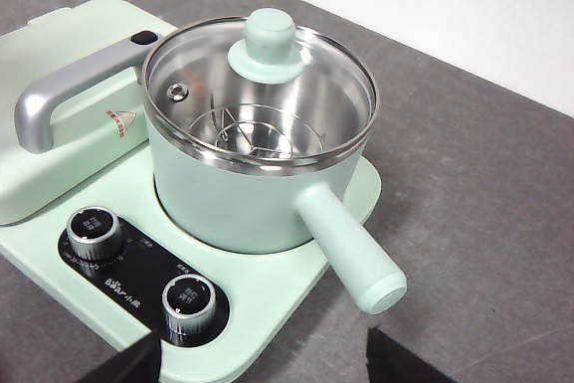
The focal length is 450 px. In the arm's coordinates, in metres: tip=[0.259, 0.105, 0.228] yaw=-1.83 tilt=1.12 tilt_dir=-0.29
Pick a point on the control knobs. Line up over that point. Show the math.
Control knobs: at (189, 301)
Going straight down, the gripper lands: below the picture
Gap right in the picture ≈ -0.037 m
Gap up in the picture ≈ 0.098 m
Picture right, in the arm's axes = (cos(yaw), sin(yaw)) = (cos(-1.83), sin(-1.83)) = (-0.256, -0.967)
Picture up, in the arm's axes = (-sin(yaw), cos(yaw)) = (0.967, -0.256)
Move = gap right × picture right + gap up × picture up = -0.037 × (-0.256, -0.967) + 0.098 × (0.967, -0.256) = (0.104, 0.011) m
New position = tip + move = (0.259, 0.105) + (0.104, 0.011) = (0.363, 0.116) m
Distance to move = √(0.104² + 0.011²) = 0.105 m
Already lined up (within 0.02 m)? 0.105 ≥ 0.02, so no
